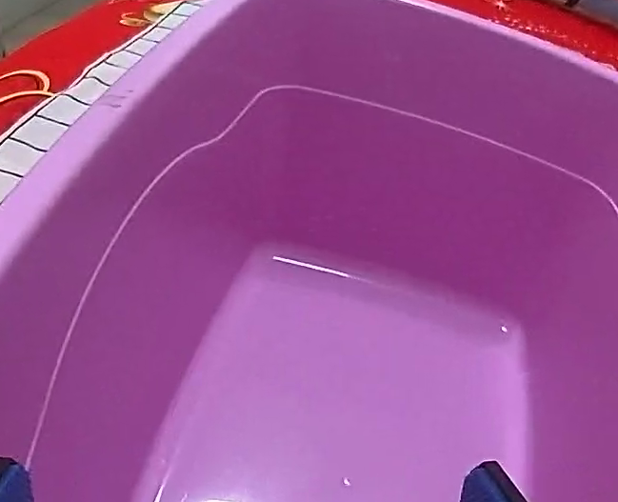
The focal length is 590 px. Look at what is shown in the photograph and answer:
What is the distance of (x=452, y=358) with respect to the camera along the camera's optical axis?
36.4 cm

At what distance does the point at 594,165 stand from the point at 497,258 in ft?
0.298

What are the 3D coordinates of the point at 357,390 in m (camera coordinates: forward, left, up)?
(0.334, -0.029, -0.080)

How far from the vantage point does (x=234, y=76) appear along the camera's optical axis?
27.3 centimetres

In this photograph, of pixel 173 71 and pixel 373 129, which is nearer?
pixel 173 71

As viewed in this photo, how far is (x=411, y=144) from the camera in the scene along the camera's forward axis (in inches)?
13.31

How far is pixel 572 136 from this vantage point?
308 millimetres

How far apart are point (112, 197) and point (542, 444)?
26.8cm

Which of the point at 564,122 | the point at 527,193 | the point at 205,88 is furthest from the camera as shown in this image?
the point at 527,193

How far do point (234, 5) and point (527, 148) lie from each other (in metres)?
0.182

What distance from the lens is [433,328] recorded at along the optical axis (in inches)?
14.85

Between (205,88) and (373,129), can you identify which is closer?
(205,88)

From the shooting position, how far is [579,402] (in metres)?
0.287

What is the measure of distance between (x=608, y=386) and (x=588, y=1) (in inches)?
39.09

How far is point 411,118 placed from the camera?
0.329 metres

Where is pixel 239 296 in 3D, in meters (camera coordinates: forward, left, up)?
(0.363, 0.043, -0.028)

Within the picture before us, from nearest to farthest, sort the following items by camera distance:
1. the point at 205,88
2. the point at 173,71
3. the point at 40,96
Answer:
the point at 173,71 < the point at 205,88 < the point at 40,96

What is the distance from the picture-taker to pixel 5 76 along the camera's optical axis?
522mm

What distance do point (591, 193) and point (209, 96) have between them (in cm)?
22.6

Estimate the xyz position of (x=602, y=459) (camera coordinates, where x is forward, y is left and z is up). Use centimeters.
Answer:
(24.5, -14.5, -9.6)

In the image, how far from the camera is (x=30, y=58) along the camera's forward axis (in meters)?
0.554

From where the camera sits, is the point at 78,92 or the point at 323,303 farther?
the point at 78,92

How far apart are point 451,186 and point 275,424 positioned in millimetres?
174
